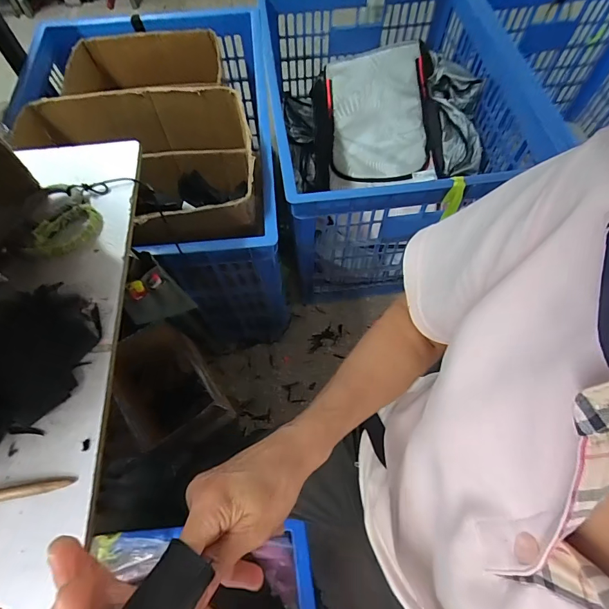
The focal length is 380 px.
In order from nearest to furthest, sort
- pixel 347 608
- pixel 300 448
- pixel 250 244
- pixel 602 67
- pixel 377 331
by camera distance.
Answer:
1. pixel 300 448
2. pixel 377 331
3. pixel 250 244
4. pixel 347 608
5. pixel 602 67

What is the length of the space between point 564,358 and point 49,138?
1105mm

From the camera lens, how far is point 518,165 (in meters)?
0.994

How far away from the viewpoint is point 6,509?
14.43 inches

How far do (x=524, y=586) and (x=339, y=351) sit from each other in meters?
0.950

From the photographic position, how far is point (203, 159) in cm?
105.1

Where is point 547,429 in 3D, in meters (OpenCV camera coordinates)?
(0.121, 0.062, 0.189)

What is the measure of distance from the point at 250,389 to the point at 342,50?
115.6cm

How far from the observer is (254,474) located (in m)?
0.255

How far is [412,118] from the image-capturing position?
1239 millimetres

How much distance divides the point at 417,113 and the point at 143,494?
1283 mm

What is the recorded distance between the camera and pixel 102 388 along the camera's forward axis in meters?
0.417

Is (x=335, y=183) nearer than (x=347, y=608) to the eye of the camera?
No

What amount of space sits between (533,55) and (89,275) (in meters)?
1.568

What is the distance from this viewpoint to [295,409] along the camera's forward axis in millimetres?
1077

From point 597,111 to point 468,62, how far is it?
670 mm

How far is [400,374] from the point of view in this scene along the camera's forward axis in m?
0.342

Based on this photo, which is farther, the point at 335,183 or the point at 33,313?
the point at 335,183

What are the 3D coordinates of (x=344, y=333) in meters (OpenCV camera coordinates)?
(0.123, 0.090, 1.166)

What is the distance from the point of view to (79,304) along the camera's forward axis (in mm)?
463

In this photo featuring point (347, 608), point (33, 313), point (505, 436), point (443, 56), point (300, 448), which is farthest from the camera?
point (443, 56)

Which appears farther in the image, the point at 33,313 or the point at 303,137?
the point at 303,137

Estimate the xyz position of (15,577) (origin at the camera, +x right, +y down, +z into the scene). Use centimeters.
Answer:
(-25.9, 24.4, 34.1)
